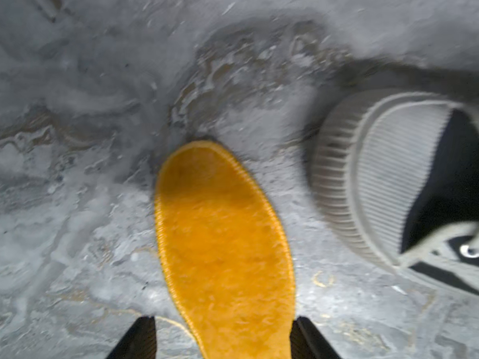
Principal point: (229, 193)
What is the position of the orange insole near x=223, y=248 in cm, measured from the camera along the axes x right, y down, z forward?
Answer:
(0.0, 3.7, 16.2)
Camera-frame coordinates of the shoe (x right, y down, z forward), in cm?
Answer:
(11.2, 0.5, 12.7)
